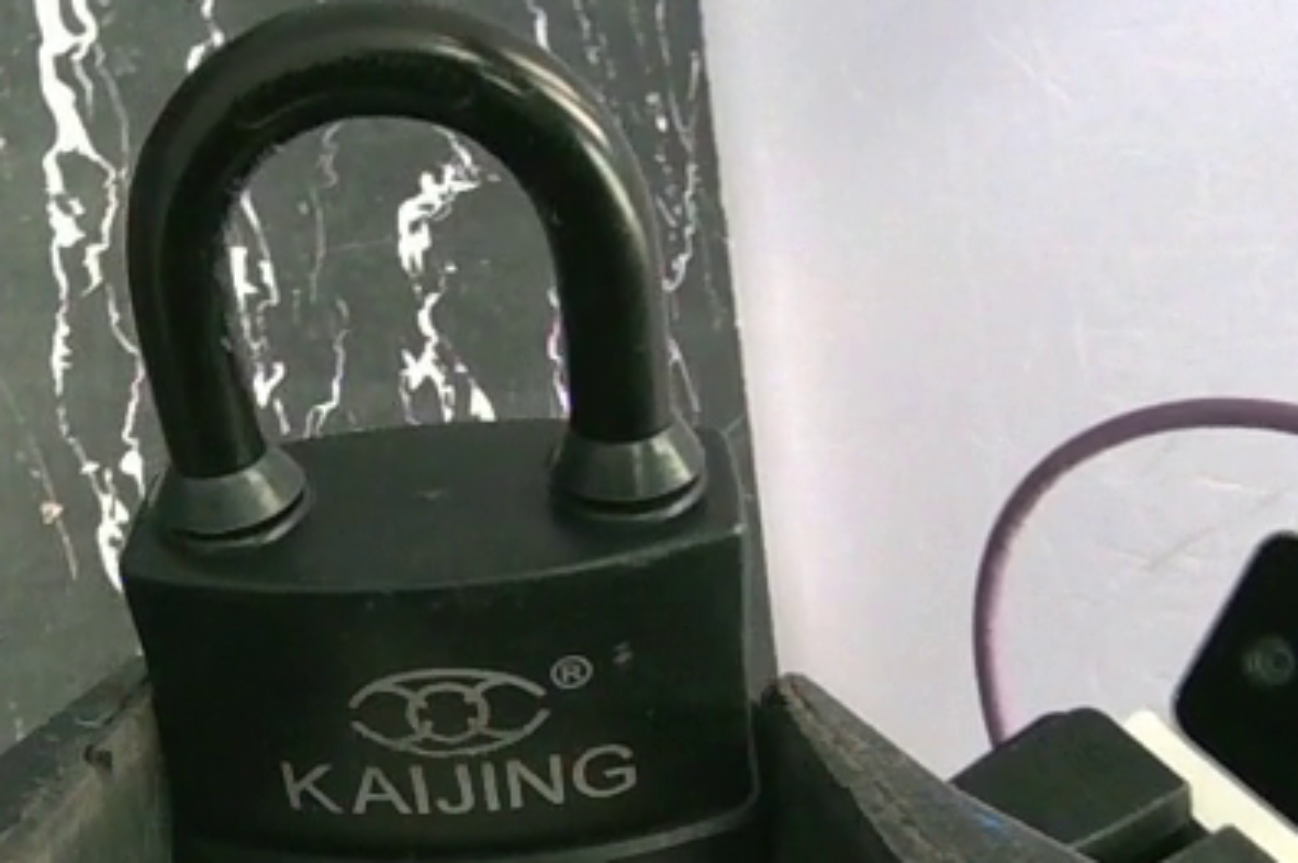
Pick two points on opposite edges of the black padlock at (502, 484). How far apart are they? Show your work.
Actual size ≈ 5.2 cm
Edge pixels: (140, 516), (744, 464)
Size in the image = √((744 − 140)² + (516 − 464)²) = 606 px
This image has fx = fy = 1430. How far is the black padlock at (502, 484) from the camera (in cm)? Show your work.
Depth = focal length × actual size / size in the image = 1430 × 5.2 / 606 = 12.3 cm
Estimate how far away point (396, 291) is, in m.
0.514
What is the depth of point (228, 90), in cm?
9.9
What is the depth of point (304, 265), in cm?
47.8
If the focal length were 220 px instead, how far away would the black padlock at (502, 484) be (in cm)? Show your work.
Depth = focal length × actual size / size in the image = 220 × 5.2 / 606 = 1.9 cm
